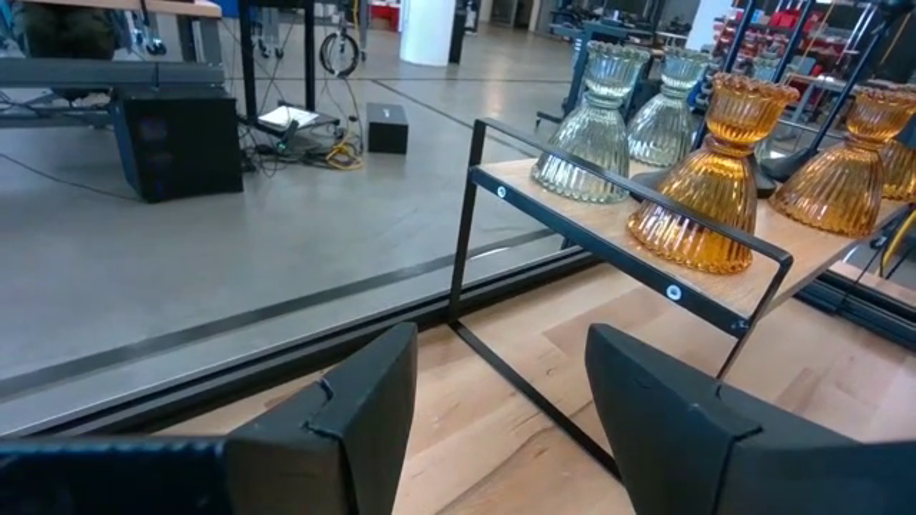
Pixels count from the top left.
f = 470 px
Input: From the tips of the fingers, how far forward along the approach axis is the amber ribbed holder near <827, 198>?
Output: 22.8 cm
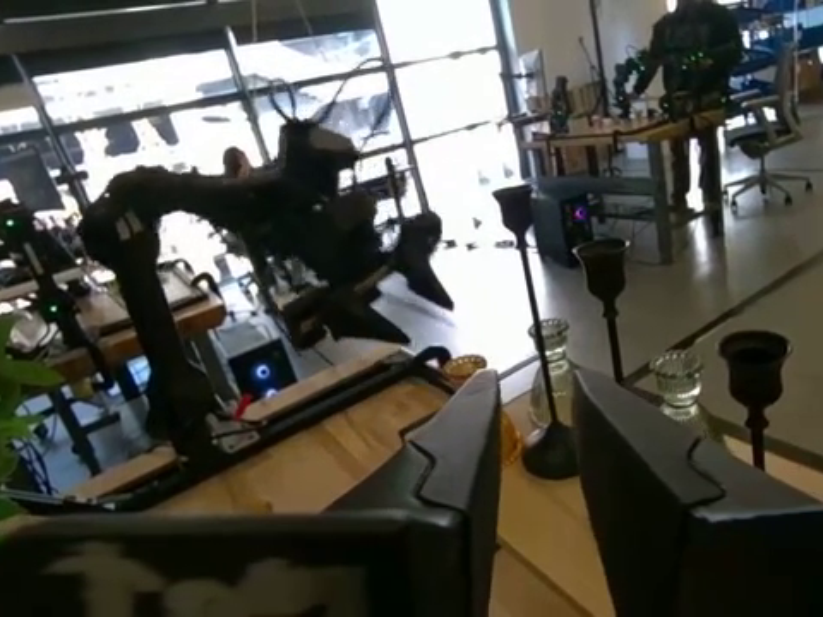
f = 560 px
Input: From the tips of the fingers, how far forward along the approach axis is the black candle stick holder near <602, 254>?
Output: 21.7 cm
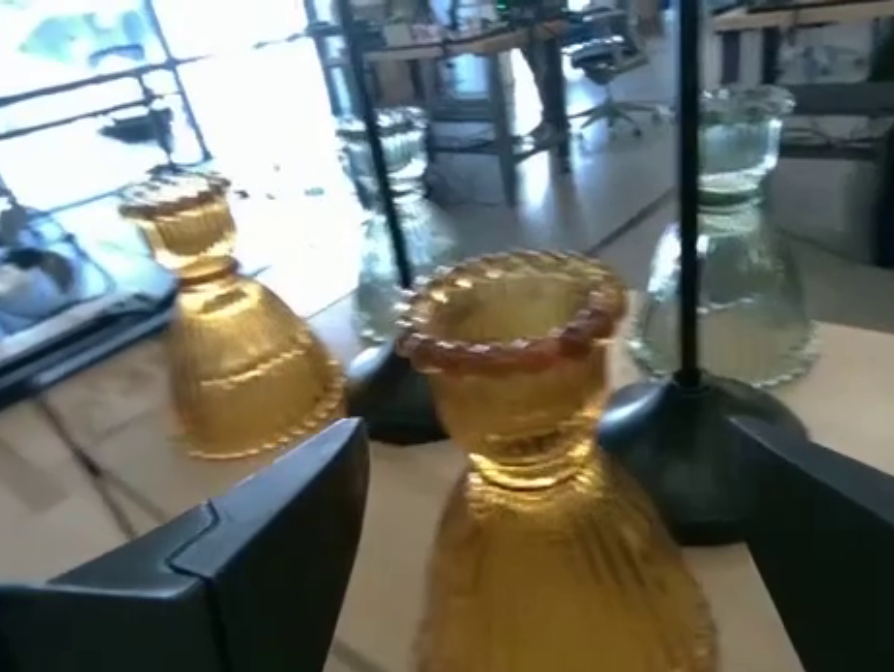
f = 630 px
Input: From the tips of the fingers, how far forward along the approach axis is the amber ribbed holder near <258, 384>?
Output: 11.0 cm
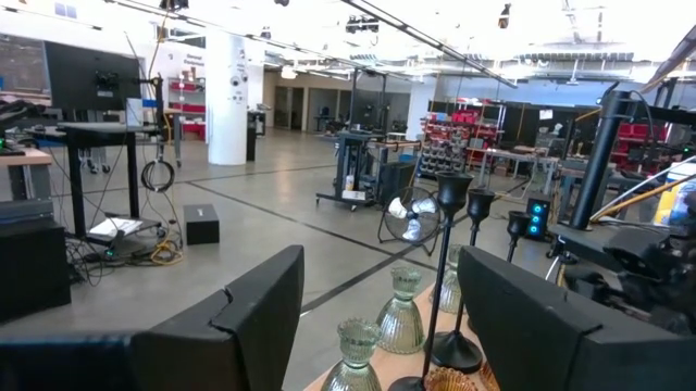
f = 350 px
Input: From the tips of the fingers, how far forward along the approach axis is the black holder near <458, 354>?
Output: 22.6 cm
